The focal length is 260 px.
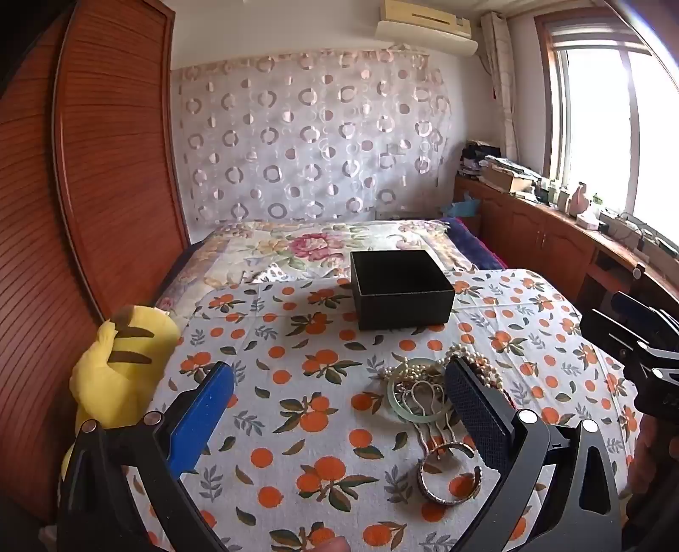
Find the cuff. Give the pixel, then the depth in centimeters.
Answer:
(447, 473), 17.3 centimeters

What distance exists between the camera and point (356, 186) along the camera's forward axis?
2074 mm

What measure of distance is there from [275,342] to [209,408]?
0.25 metres

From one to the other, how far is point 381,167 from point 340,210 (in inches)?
20.45

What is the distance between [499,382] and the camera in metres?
0.24

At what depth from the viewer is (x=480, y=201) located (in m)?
1.78

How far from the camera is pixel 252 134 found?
173.7cm

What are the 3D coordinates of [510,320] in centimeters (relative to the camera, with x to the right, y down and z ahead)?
(26.6, 4.9, 34.2)

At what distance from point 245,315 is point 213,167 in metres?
2.00

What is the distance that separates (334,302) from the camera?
397 mm

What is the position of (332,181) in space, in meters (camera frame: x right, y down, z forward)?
(-0.052, -0.883, 2.035)

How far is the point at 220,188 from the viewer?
6.334ft

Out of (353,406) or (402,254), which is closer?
(353,406)

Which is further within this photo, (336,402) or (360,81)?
(360,81)

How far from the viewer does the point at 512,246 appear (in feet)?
4.91

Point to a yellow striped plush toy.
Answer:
(119, 361)

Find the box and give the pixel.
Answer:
(401, 289)

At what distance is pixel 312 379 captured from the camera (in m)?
0.28

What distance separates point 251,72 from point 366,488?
7.789 feet

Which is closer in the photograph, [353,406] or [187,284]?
[353,406]

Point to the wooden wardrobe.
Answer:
(85,191)
